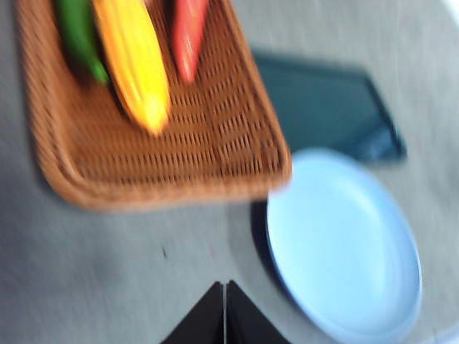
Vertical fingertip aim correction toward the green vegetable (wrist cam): up
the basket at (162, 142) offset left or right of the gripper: 57 mm left
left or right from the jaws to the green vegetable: left
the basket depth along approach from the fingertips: 228 mm
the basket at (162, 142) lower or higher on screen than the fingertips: higher
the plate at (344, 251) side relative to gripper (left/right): right
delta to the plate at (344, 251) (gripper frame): 127 mm right, 123 mm down, 258 mm forward
